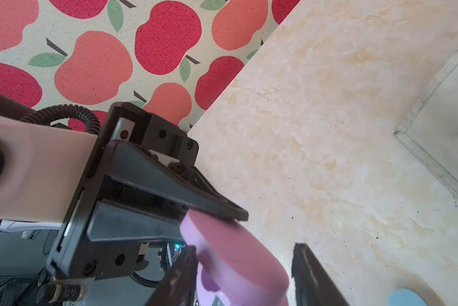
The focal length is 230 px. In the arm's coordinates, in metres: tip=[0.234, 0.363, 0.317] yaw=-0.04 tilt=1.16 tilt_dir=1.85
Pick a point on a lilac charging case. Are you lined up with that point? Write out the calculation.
Lilac charging case: at (241, 279)
Spot straight below the gripper: (243, 259)
Gap right in the image ≈ 0.005 m
Gap up in the image ≈ -0.007 m
Image right, in the arm's axes = (cos(yaw), sin(yaw)) = (cos(-0.04), sin(-0.04)) = (0.999, -0.040)
Image up, in the arm's axes = (-sin(yaw), cos(yaw)) = (0.040, 0.999)
Move = gap right × image right + gap up × image up = 0.005 × (0.999, -0.040) + (-0.007) × (0.040, 0.999) = (0.005, -0.007) m
New position = tip + move = (0.234, 0.363) + (0.005, -0.007) = (0.239, 0.356) m
Distance to move = √(0.005² + (-0.007)²) = 0.009 m
Lined up (within 0.02 m)? 0.009 < 0.02, so yes
